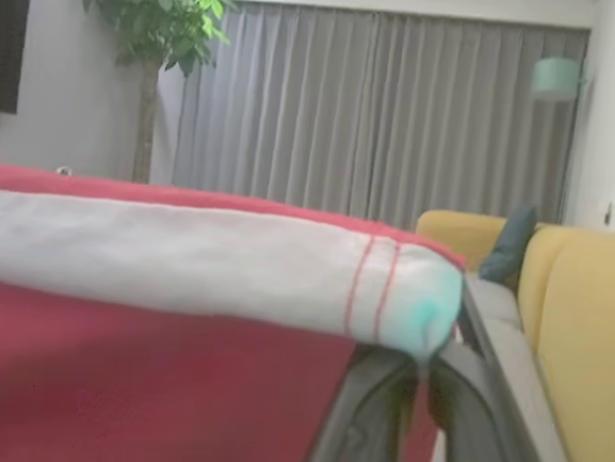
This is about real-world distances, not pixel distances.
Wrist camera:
Distance from the point at column 500, row 44 to the point at column 572, row 36?
0.52 m
Figure out whether the point at column 597, row 424 or the point at column 516, row 98 is nearer the camera.
the point at column 597, row 424
From the camera, how far is the point at column 572, row 36?
3.52 m
Give me the depth of the point at column 500, row 44.
3.69 m
Estimate the camera's range to the point at column 126, row 99.
3.80 m
the depth at the point at column 39, row 106?
3.18 m
What's the depth to the point at column 489, row 111?
3.71 m
